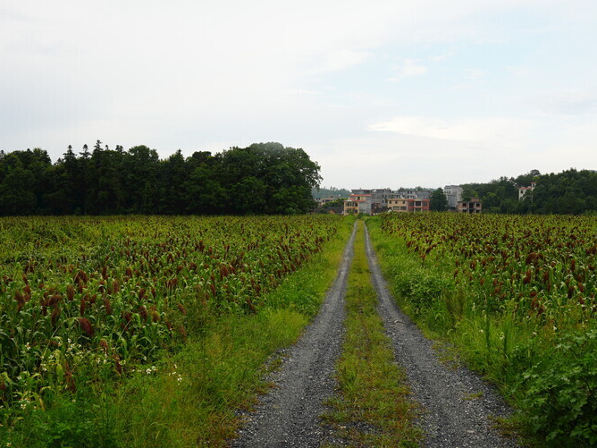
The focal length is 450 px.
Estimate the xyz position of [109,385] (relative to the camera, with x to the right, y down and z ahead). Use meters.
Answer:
(-2.41, 2.09, 5.88)

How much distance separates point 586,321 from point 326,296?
7.81 metres

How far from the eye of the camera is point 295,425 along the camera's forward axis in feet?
19.1

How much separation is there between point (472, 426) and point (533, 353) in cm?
222

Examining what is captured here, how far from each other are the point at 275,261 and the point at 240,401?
11071 mm

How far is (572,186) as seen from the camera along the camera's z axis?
74204 mm

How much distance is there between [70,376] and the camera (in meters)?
5.98

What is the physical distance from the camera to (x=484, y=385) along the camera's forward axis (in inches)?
272

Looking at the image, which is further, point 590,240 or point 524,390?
point 590,240

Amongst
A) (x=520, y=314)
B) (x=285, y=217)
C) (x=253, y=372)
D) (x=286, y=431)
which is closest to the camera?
(x=286, y=431)

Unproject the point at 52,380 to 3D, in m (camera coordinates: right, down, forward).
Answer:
(-3.26, 2.10, 6.17)

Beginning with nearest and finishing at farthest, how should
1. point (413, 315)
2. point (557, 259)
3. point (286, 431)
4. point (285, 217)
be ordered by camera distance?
1. point (286, 431)
2. point (413, 315)
3. point (557, 259)
4. point (285, 217)

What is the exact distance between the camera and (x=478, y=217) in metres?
41.6

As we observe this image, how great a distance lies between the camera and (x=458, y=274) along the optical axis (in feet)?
44.6

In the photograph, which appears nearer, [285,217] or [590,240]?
[590,240]

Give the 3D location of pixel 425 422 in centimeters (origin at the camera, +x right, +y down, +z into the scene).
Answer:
(168, 262, 571)

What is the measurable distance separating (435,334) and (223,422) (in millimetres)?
5787

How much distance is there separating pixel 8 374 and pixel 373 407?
540cm

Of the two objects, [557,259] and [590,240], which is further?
[590,240]

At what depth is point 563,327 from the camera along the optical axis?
7.83 metres

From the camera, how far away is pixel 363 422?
575 cm

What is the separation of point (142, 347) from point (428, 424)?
16.0 feet

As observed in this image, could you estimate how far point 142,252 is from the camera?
58.2 ft
